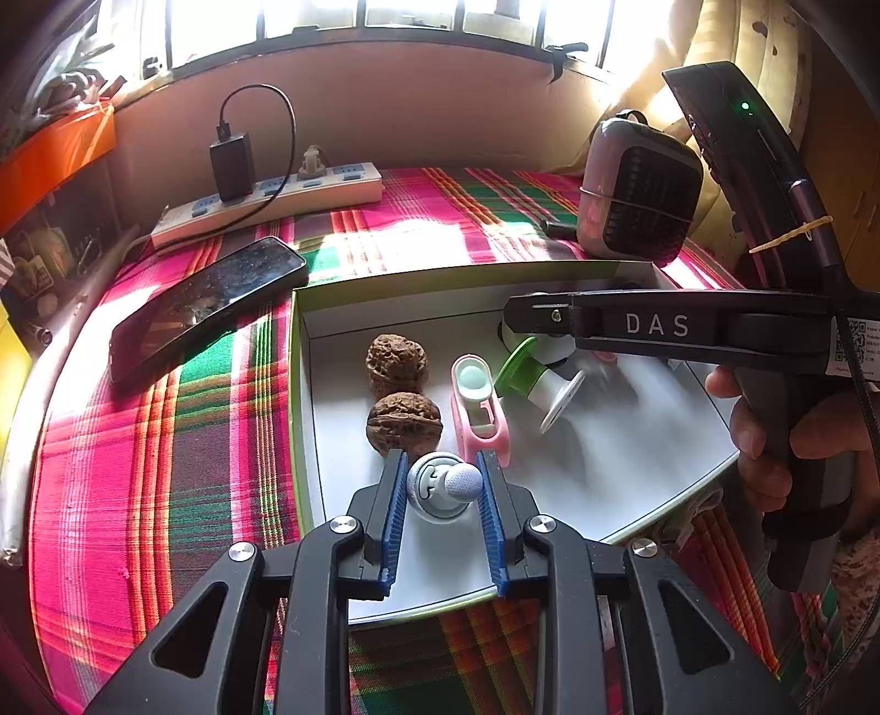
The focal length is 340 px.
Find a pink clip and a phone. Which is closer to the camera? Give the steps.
Pink clip: pixel (478, 416), depth: about 13.2 cm
Phone: pixel (179, 321), depth: about 17.0 cm
Comparison: 13.2 < 17.0
Closer: pink clip
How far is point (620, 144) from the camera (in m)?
0.188
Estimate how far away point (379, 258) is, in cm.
23.7
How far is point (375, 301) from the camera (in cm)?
17.1
